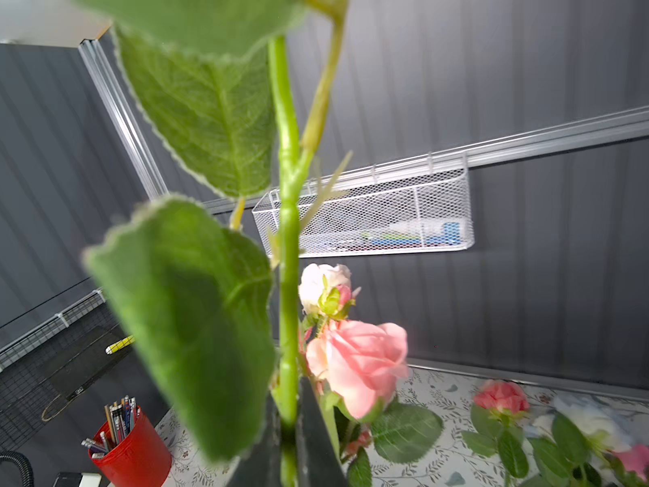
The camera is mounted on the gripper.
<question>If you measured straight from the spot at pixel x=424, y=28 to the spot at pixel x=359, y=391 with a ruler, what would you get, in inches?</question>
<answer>around 19.3 inches</answer>
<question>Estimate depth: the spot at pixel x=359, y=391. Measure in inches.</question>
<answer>around 7.2 inches</answer>
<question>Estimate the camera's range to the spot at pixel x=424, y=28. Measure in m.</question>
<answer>around 0.435 metres</answer>
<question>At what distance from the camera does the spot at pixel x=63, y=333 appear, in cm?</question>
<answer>around 57.1 centimetres</answer>
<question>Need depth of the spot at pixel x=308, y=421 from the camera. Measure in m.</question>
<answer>around 0.073 metres</answer>
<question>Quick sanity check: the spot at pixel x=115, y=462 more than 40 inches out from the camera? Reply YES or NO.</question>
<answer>NO</answer>
